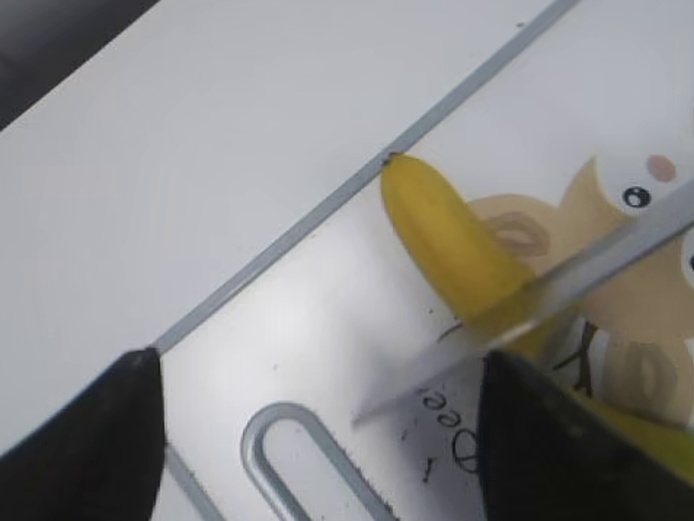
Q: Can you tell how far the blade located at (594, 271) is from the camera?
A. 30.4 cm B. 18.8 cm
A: A. 30.4 cm
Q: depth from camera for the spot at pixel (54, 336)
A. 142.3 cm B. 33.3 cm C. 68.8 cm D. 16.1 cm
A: B. 33.3 cm
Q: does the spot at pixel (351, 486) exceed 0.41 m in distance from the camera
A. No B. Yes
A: A. No
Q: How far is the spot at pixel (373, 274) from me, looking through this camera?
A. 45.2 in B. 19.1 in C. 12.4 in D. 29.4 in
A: C. 12.4 in
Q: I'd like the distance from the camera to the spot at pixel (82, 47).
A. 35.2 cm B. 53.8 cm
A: A. 35.2 cm
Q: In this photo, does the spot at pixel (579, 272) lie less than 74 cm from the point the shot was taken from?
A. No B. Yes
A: B. Yes
